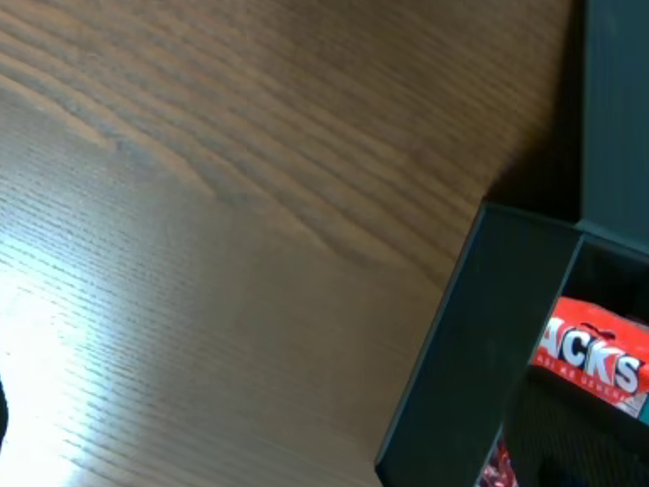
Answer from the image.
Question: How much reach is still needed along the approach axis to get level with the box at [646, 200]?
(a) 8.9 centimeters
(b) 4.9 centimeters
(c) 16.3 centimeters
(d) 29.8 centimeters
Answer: c

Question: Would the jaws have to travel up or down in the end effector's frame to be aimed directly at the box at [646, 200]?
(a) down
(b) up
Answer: a

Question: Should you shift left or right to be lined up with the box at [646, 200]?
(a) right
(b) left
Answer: a

